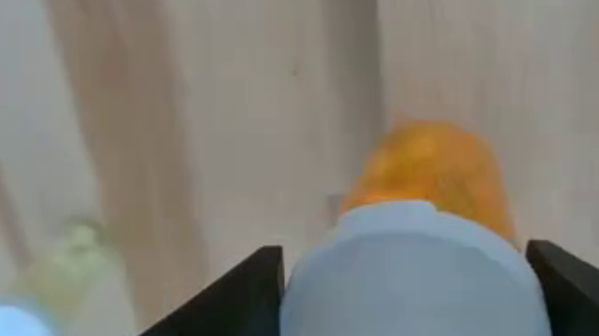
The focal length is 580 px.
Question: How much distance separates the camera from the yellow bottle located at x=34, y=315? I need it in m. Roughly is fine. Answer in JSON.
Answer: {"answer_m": 0.19}

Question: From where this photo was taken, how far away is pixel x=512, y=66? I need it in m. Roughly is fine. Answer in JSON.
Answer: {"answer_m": 0.17}

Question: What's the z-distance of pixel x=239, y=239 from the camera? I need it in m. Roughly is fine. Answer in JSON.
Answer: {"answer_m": 0.24}

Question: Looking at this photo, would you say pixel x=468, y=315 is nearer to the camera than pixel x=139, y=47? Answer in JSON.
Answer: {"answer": true}

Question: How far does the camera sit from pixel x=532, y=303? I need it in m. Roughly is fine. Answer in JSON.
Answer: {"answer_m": 0.08}

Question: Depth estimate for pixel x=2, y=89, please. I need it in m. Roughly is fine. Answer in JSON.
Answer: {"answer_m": 0.22}

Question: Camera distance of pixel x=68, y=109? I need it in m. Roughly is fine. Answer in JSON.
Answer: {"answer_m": 0.22}

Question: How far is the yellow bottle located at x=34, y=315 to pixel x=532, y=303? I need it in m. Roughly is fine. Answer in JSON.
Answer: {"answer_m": 0.16}

